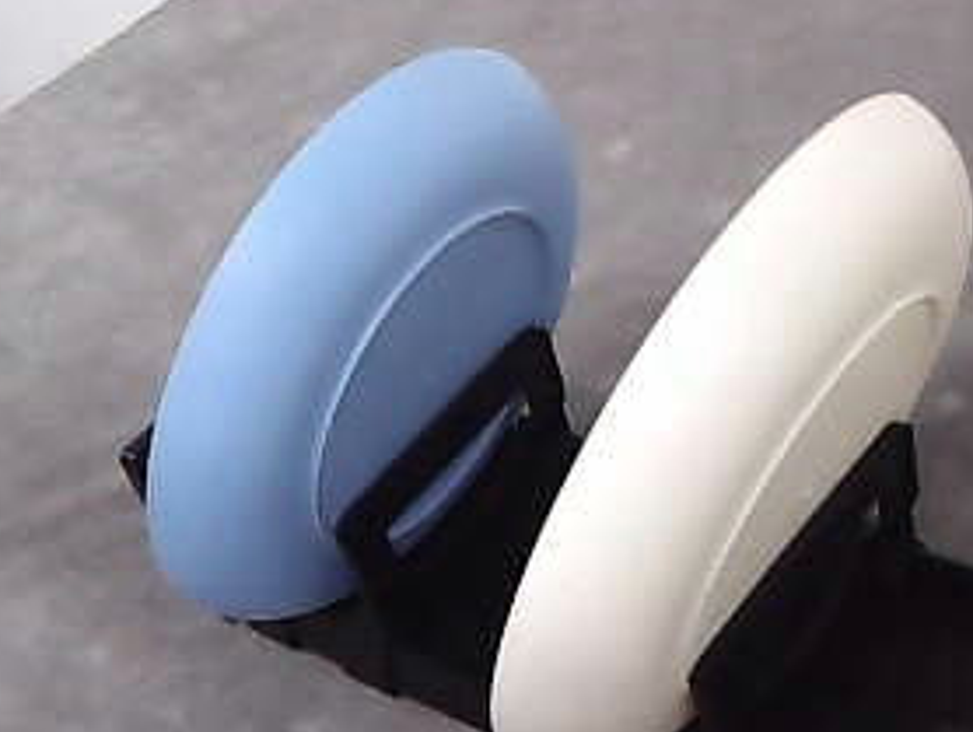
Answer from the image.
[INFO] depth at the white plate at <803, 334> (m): 0.35
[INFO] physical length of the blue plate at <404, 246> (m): 0.18
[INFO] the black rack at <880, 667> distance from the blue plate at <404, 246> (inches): 7
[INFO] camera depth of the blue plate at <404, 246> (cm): 44
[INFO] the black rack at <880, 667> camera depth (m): 0.47
